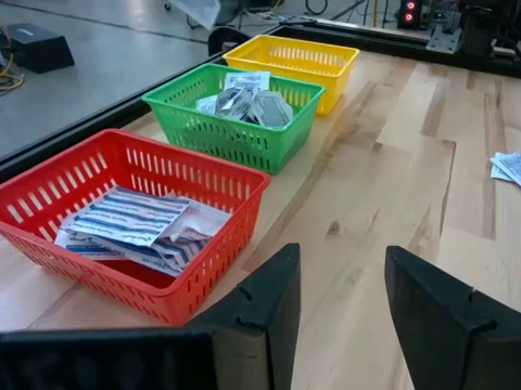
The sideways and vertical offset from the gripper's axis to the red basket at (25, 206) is 0.206 m to the left and 0.030 m down.
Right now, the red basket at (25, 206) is 0.241 m from the gripper tips.
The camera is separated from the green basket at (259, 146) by 0.320 m.
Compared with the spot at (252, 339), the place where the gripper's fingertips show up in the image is higher.
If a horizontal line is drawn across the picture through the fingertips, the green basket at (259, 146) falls above it.
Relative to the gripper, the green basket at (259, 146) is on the left.
